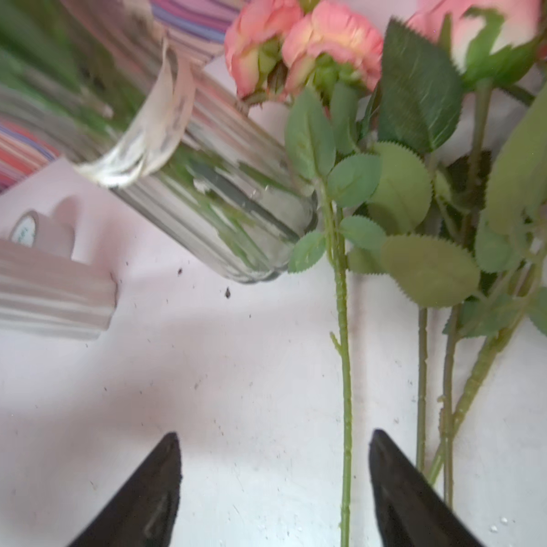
<question>With x set to the vase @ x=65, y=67's center column, would img[:, :x] contain the green leaf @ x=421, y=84's center? Format: JSON</question>
<answer>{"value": "no"}</answer>
<question>Sliding the vase straight sideways out of the frame, which way is the longer trip, right or left? Format: JSON</question>
<answer>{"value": "right"}</answer>
<question>Which border of the frame, right or left, lies furthest from the green leaf? Format: JSON</question>
<answer>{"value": "left"}</answer>
